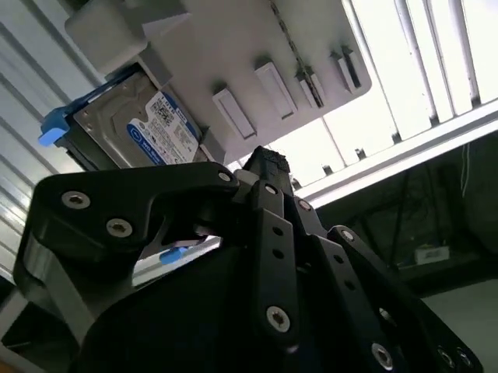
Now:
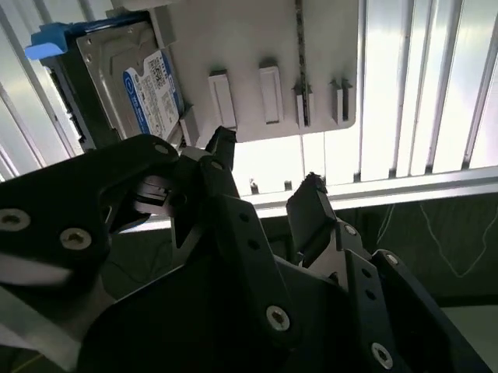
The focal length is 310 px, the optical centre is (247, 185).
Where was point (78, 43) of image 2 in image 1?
[75, 118]
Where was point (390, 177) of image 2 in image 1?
[433, 125]
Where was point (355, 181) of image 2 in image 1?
[395, 142]
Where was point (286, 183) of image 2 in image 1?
[325, 168]
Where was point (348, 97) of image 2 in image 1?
[352, 63]
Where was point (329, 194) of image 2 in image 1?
[373, 165]
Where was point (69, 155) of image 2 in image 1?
hidden
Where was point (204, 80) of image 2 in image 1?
[210, 101]
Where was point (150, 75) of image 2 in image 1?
[156, 117]
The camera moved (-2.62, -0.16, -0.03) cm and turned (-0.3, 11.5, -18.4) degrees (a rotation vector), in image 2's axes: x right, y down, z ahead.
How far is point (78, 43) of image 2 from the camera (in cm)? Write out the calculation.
Same point in image 1: (75, 118)
Lens distortion: small
Without the rotation = (75, 118) rotated by (0.3, -11.5, 18.4) degrees = (20, 38)
Disparity in x = 20 - 78 = -58 px
Pixels from centre = 20 - 247 = -227 px
Depth = (focal length * move right - pixels from centre * move ahead) / disparity = (310 * (-2.62) - (-227) * (-0.03)) / (-58) = (-812.2 - 6.81) / (-58) = -819.01 / (-58) = 14.1 cm
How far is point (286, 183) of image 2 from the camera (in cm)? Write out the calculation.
Same point in image 1: (325, 168)
Lens distortion: small
Without the rotation = (325, 168) rotated by (0.3, -11.5, 18.4) degrees = (264, 182)
Disparity in x = 264 - 286 = -22 px
Pixels from centre = 264 - 247 = 17 px
Depth = (focal length * move right - pixels from centre * move ahead) / disparity = (310 * (-2.62) - 17 * (-0.03)) / (-22) = (-812.2 - (-0.51)) / (-22) = -811.69 / (-22) = 36.9 cm
